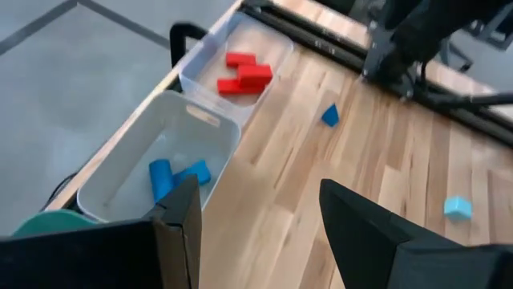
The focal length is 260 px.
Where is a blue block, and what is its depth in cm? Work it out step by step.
Pixel: (457, 205)
Opposite edges: (458, 197), (458, 220)
Size in pixels = 220 − 197 = 23 px
Real size ≈ 4.3 cm
Depth = focal length × real size ÷ size in pixels = 260 × 4.3 ÷ 23 = 48.6 cm
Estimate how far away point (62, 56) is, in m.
1.469
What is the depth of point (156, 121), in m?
0.407
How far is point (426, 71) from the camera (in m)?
0.670
